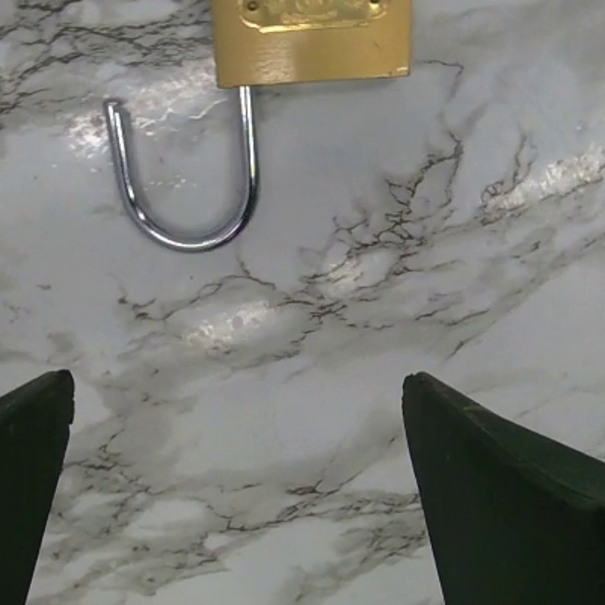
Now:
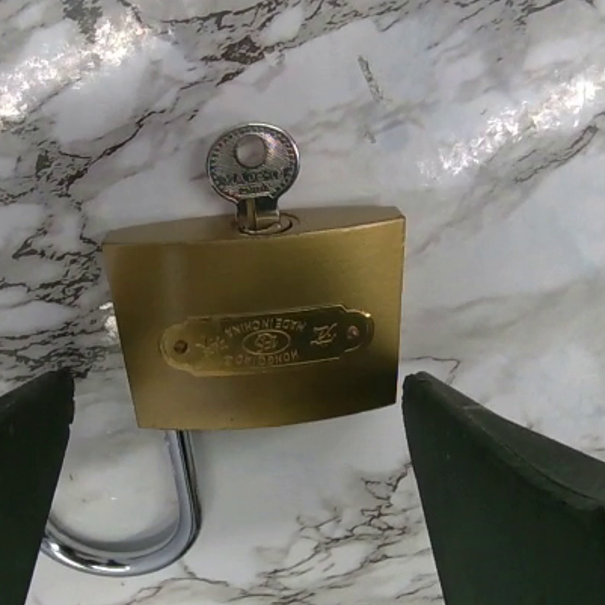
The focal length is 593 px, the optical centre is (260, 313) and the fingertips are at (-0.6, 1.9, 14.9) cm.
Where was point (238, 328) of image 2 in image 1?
out of view
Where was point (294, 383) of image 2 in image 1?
[333, 43]
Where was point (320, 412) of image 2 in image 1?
[352, 72]
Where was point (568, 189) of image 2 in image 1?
out of view
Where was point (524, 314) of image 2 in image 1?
[513, 25]
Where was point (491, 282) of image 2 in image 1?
out of view
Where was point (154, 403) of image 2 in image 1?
[230, 62]
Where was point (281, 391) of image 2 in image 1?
[323, 50]
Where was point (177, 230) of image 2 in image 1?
out of view
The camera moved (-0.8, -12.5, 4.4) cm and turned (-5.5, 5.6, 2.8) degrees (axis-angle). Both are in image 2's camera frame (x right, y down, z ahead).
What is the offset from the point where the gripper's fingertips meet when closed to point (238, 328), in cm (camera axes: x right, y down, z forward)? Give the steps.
In image 1: out of view, so can't triangulate
Depth by eye ~ 13.3 cm
Right of the camera = (x - centre x) * depth / focal length = (238 - 260) * 13.3 / 593 = -0.5 cm
Down from the camera = (y - centre y) * depth / focal length = (328 - 313) * 13.3 / 593 = 0.3 cm
Offset = (right, down, depth) - fingertips = (-0.5, 0.3, 13.3) - (-0.6, 1.9, 14.9) = (0.1, -1.6, -1.6) cm
Between the fingers? no
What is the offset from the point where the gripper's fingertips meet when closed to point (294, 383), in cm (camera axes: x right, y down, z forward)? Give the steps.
In image 1: (333, 43)
Lens distortion: small
Corrected for the turn = (333, 43) rotated by (5.5, -5.6, -2.8) degrees = (262, -29)
Disparity in y = -29 - 383 = -412 px
Pixels from centre = -29 - 313 = -342 px
Depth = (focal length * move down - pixels from centre * move ahead) / disparity = (593 * (-12.5) - (-342) * 4.4) / (-412) = (-7412.5 - (-1504.8)) / (-412) = -5907.7 / (-412) = 14.3 cm
Right of the camera = (x - centre x) * depth / focal length = (294 - 260) * 14.3 / 593 = 0.8 cm
Down from the camera = (y - centre y) * depth / focal length = (383 - 313) * 14.3 / 593 = 1.7 cm
Offset = (right, down, depth) - fingertips = (0.8, 1.7, 14.3) - (-0.6, 1.9, 14.9) = (1.4, -0.2, -0.6) cm
Between the fingers? yes
